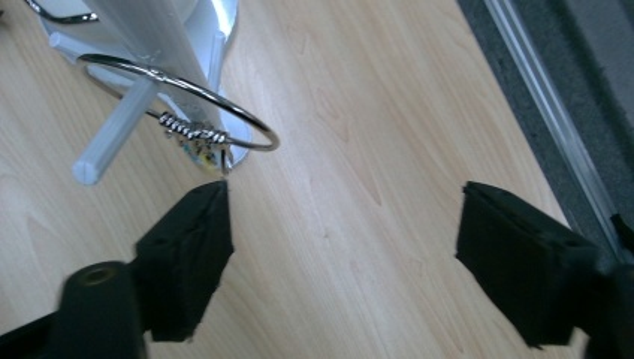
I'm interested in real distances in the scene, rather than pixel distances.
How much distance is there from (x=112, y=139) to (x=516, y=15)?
1308mm

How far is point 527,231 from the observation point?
7.2cm

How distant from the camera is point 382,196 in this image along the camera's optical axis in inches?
12.94

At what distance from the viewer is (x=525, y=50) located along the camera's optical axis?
3.454 ft

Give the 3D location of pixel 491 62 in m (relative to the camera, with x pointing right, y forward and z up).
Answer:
(0.563, 1.042, 0.378)

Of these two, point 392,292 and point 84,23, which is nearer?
point 84,23

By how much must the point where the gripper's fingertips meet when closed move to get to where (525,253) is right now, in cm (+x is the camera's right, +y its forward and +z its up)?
(3.7, -4.1, -1.0)

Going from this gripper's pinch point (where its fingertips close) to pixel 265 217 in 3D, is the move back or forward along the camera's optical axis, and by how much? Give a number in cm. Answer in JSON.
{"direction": "forward", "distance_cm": 19.5}

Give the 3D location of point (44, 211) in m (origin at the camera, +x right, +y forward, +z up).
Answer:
(-0.231, 0.274, -0.028)

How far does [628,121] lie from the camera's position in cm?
111.0

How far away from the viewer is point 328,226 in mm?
317

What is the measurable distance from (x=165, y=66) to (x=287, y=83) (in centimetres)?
21.3

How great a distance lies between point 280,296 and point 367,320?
0.090 metres

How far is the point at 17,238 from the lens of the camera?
0.269m

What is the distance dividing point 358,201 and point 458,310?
15.7cm

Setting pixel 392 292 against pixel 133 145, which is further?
pixel 392 292

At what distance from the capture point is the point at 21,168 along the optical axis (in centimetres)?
27.3

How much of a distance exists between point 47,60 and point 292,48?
0.217m

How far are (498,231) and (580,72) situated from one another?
1.369 m

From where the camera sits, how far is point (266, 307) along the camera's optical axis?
0.303 m

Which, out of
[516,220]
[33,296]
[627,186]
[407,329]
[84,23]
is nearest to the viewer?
[516,220]

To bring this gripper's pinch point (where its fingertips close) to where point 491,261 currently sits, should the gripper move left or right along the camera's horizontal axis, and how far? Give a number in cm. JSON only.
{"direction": "right", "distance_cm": 3.6}

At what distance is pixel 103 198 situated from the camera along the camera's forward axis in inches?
11.14

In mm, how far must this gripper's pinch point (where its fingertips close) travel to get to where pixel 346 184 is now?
211

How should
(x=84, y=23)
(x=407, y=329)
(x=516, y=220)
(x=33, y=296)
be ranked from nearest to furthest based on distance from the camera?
(x=516, y=220) < (x=84, y=23) < (x=33, y=296) < (x=407, y=329)

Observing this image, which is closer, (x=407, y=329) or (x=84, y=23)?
(x=84, y=23)

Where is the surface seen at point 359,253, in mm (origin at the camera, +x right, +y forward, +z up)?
(43, 321, -73)
